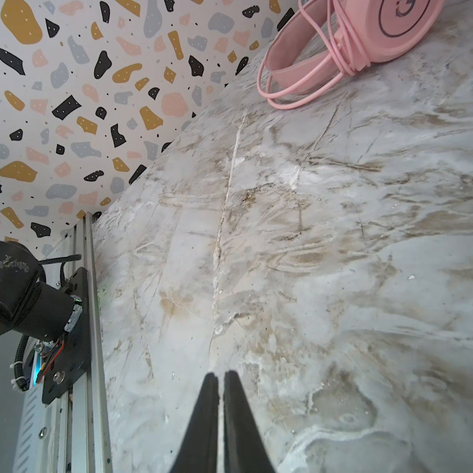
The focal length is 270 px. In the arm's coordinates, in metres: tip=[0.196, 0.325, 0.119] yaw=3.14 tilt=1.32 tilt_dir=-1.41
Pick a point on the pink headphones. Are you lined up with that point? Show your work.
Pink headphones: pixel (380, 27)
Going straight down, the gripper lands at: (314, 440)
Gap right in the picture: about 0.172 m
Gap up in the picture: about 0.300 m
Picture right, in the arm's axes = (cos(yaw), sin(yaw)) = (cos(3.14), sin(3.14)) = (-1.000, 0.002)
Picture up, in the arm's axes = (-sin(yaw), cos(yaw)) = (-0.002, -1.000)
Move = gap right * picture right + gap up * picture up = 0.172 * (-1.000, 0.002) + 0.300 * (-0.002, -1.000) = (-0.173, -0.300) m
Goal = tip + move = (0.196, 0.325) + (-0.173, -0.300) = (0.023, 0.025) m
Length of the move = sqrt((-0.173)^2 + (-0.300)^2) = 0.346 m
Lined up (within 0.02 m)? 0.346 >= 0.02, so no
